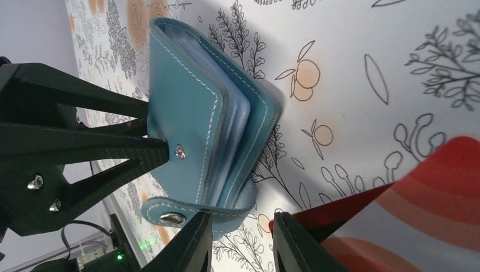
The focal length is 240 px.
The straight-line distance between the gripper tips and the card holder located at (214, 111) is 4.6 cm.
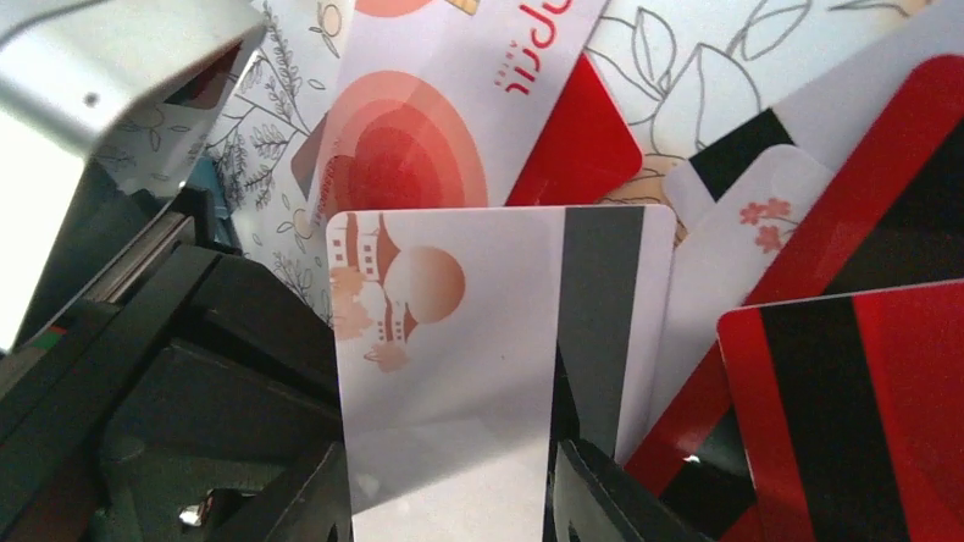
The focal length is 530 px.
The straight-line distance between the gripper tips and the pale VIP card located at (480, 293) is 3.4 cm.
